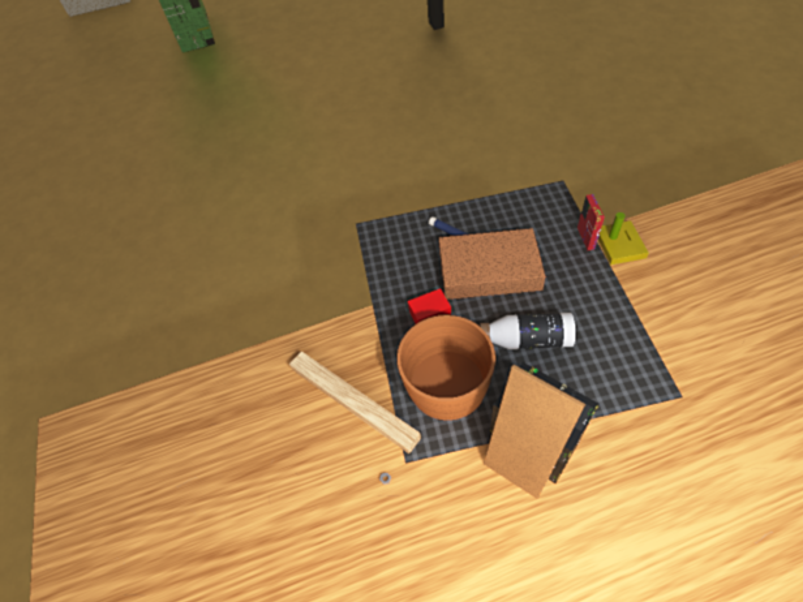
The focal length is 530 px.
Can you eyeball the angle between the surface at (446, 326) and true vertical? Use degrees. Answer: 4 deg
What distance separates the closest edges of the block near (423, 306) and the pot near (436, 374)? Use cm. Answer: 4.1 centimeters
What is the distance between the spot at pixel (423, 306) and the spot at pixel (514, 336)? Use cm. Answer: 14.6 centimeters
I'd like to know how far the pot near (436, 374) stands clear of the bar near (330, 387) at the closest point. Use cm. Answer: 2.9 centimeters
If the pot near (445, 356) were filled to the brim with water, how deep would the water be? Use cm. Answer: 7.9 centimeters
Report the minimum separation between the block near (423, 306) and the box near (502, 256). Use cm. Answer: 0.6 centimeters
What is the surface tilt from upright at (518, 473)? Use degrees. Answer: 11 deg
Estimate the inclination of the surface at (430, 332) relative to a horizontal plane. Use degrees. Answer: 85 deg
